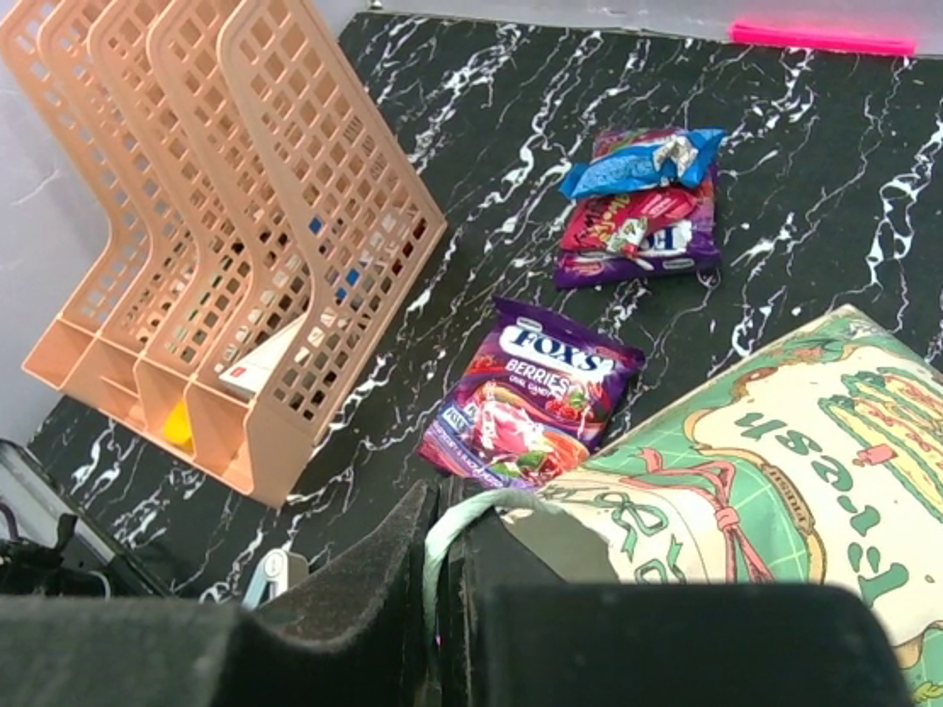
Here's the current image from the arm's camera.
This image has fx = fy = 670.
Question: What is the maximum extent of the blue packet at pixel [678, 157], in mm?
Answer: It measures roughly 112 mm.

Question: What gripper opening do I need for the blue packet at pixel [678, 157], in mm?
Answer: About 36 mm.

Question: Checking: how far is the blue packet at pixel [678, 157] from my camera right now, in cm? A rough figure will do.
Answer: Looks like 49 cm.

